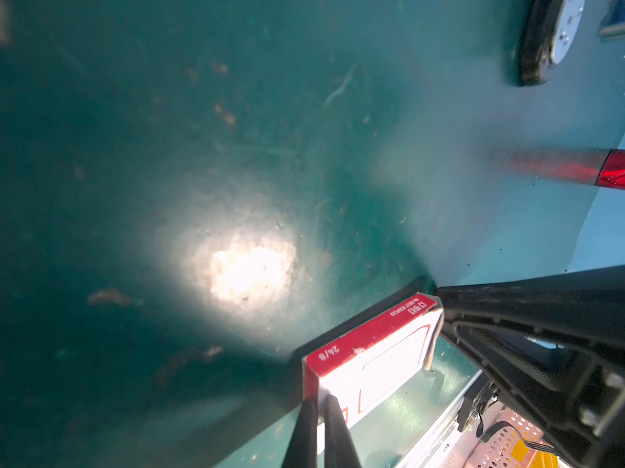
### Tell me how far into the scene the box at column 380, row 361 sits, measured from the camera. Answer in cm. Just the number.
10.1

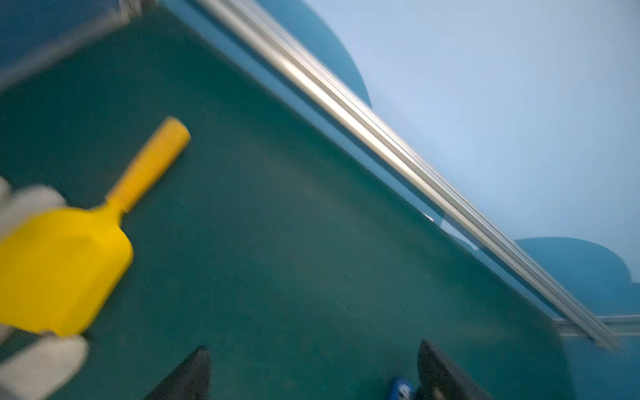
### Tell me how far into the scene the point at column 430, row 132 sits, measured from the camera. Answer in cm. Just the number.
37.0

